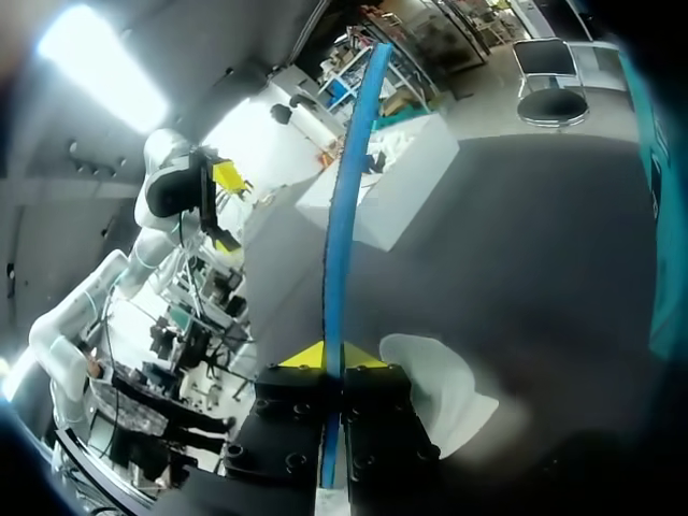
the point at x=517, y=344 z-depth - 5.9 in
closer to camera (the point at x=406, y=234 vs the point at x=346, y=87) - the point at x=406, y=234
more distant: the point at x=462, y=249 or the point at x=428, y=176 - the point at x=428, y=176
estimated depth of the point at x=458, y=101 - 93.9 in
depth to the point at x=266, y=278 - 31.4 in
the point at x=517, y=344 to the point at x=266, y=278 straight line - 30.5 in
